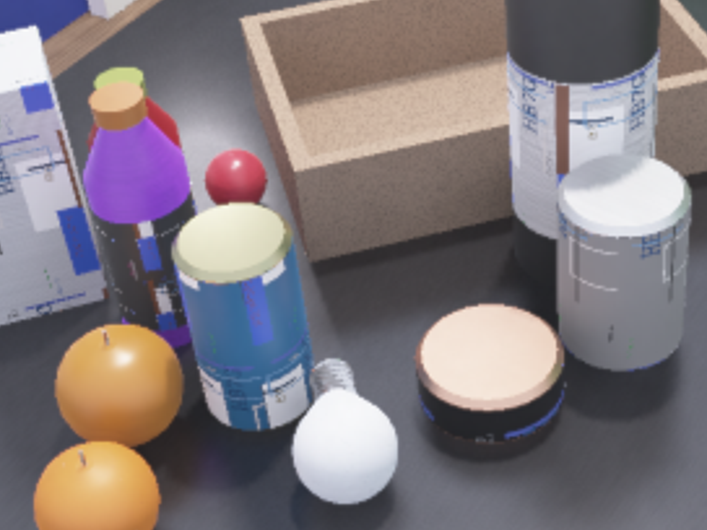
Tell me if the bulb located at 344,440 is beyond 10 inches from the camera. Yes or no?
yes
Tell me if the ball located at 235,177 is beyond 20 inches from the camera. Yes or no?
yes
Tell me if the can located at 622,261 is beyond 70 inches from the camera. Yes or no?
no
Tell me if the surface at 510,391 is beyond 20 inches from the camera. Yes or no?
yes
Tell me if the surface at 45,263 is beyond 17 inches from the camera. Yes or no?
yes
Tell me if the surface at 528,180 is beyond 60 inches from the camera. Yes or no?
no
